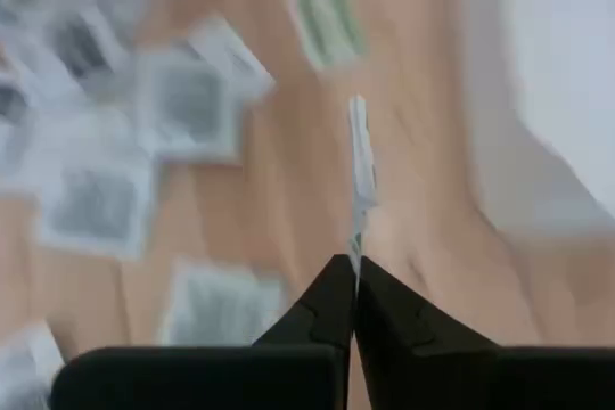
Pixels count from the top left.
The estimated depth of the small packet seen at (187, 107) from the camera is 20.2 cm.
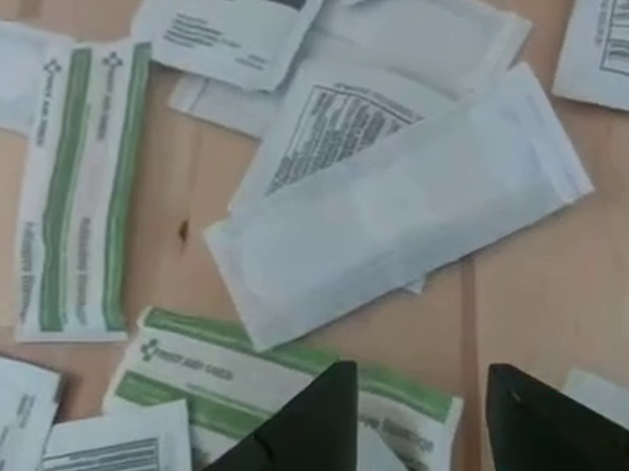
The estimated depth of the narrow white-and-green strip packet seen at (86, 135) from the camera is 16.0 cm.
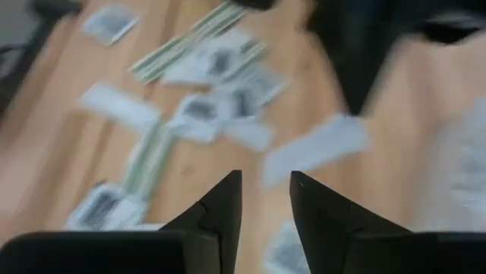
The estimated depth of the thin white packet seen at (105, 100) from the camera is 27.7 cm.
